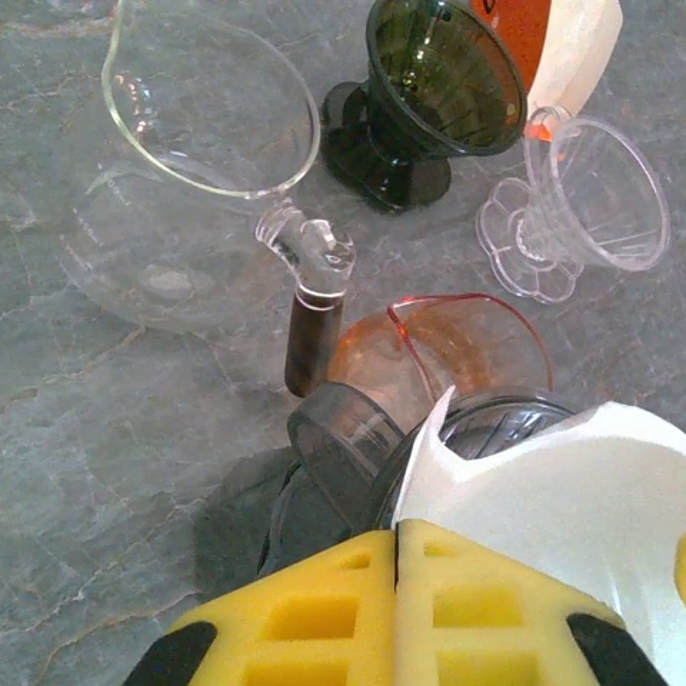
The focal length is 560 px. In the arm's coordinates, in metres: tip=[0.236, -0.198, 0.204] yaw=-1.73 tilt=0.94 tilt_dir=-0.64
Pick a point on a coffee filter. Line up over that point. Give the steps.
Coffee filter: pixel (576, 486)
Going straight down, the gripper lands at: (179, 549)
Gap right in the image ≈ 0.042 m
Gap up in the image ≈ 0.013 m
Image right, in the arm's axes = (cos(yaw), sin(yaw)) = (cos(-1.73), sin(-1.73)) = (-0.159, -0.987)
Image up, in the arm's axes = (-sin(yaw), cos(yaw)) = (0.987, -0.159)
Move = gap right × image right + gap up × image up = 0.042 × (-0.159, -0.987) + 0.013 × (0.987, -0.159) = (0.006, -0.044) m
New position = tip + move = (0.236, -0.198) + (0.006, -0.044) = (0.242, -0.242) m
Distance to move = √(0.006² + (-0.044)²) = 0.044 m
Lined up before the move (within 0.02 m)? 0.044 ≥ 0.02, so no
